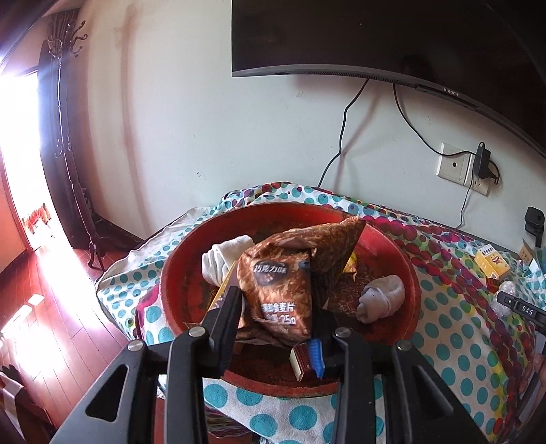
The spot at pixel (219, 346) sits 0.066 m from the camera.
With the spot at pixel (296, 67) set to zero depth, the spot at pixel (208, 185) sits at 0.398 m.
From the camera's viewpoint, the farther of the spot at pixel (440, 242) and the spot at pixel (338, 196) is the spot at pixel (338, 196).
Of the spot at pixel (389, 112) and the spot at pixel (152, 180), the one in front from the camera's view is the spot at pixel (389, 112).
